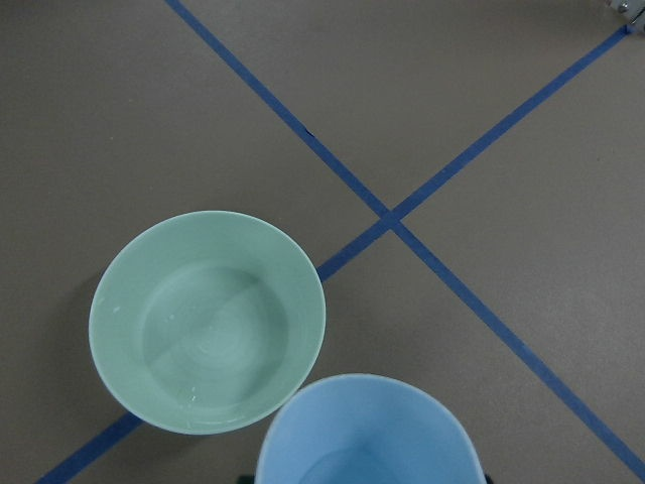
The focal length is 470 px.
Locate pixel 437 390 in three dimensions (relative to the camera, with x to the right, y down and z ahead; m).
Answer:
(0.071, 0.092, 0.285)

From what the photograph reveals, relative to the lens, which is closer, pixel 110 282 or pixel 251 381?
pixel 110 282

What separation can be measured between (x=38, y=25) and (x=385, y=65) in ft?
0.929

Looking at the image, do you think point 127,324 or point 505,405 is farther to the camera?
point 505,405

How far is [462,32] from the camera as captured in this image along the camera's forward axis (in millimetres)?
435

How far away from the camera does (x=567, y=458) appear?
279mm

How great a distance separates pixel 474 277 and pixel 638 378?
0.126 metres

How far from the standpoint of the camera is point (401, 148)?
1.197 feet

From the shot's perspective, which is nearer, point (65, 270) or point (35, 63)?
point (65, 270)

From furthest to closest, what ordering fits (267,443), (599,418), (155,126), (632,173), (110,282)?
(632,173) → (155,126) → (599,418) → (110,282) → (267,443)

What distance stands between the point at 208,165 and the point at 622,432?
12.78 inches

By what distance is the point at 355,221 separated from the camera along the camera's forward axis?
0.330 meters

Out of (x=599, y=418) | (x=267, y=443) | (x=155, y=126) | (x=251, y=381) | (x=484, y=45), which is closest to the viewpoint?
(x=267, y=443)

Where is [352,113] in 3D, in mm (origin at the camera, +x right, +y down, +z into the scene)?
(24, -102, 373)

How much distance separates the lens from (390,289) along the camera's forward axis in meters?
0.311

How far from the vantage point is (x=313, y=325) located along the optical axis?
0.256 metres

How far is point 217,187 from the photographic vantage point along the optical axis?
1.070 ft

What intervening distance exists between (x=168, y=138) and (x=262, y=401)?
199 millimetres

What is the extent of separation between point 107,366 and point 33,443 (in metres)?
0.064

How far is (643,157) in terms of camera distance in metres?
0.399

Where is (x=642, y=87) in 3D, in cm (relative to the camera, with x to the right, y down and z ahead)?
(30.4, -14.6, 44.0)

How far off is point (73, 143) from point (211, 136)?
0.094 metres

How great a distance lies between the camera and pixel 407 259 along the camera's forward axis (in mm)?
322
